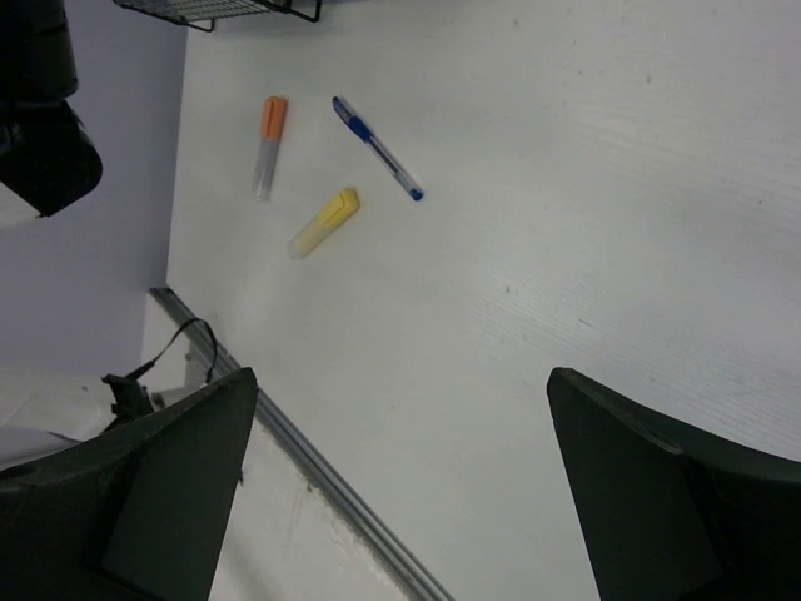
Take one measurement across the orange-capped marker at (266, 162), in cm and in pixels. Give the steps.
Real size ≈ 11.9 cm
Edge pixels: (260, 199), (277, 97)
Size in the image = √((277 − 260)² + (199 − 97)²) = 103 px
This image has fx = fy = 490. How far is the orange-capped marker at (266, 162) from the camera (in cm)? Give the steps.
Distance from the camera = focal length × real size / size in the image = 490 × 11.9 / 103 = 56.6 cm
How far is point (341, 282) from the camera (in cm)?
49.5
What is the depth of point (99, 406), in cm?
58.1
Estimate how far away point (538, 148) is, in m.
0.331
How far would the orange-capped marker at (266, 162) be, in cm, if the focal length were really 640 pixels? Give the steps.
Distance from the camera = focal length × real size / size in the image = 640 × 11.9 / 103 = 73.9 cm
